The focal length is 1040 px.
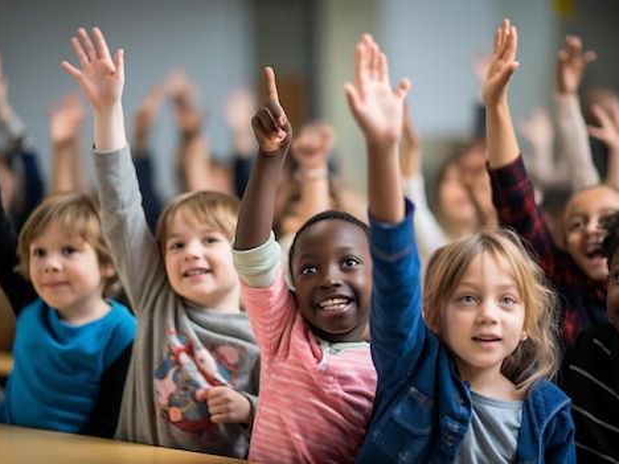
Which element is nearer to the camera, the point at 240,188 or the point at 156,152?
the point at 240,188

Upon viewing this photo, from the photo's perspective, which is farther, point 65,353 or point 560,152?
point 560,152

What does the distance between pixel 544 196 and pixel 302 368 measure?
92.4 inches

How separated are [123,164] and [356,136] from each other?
17.5 feet

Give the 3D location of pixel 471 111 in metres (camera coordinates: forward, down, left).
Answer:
(7.31, -0.85, -1.15)

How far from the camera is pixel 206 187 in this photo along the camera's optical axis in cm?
535

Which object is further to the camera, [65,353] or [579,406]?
[65,353]

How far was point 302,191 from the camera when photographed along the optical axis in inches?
141

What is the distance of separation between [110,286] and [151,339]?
1.41 ft

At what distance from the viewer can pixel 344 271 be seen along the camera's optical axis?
2062mm

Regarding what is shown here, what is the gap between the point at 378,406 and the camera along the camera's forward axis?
189cm

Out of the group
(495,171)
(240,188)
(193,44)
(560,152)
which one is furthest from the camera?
(193,44)

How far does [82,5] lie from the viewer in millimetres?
7355

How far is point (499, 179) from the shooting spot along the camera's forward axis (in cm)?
230

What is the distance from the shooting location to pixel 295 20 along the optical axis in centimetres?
785

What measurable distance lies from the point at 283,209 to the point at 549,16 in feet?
11.2

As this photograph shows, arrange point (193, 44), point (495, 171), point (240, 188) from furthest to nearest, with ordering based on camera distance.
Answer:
point (193, 44), point (240, 188), point (495, 171)

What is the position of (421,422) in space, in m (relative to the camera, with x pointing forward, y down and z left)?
(1.81, 0.33, -0.20)

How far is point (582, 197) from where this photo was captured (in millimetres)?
2775

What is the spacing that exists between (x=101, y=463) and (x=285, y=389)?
0.40 meters

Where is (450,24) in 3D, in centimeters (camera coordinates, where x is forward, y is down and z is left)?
(736, -148, -100)

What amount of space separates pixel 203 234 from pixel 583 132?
1.34 m

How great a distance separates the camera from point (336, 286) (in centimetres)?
203
